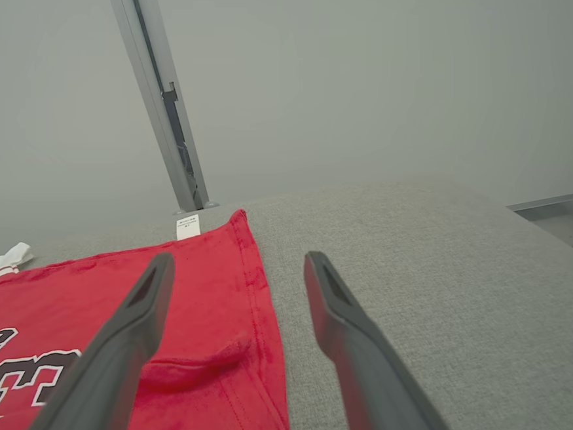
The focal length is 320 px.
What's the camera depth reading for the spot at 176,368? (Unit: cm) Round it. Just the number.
17
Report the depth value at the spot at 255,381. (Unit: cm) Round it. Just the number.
18
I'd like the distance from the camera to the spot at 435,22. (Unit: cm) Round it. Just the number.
63
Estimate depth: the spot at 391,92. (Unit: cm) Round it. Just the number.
67
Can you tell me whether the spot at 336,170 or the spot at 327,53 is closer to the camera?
spot at 327,53
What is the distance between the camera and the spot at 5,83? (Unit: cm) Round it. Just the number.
52
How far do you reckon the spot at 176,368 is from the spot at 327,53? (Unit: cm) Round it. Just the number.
60
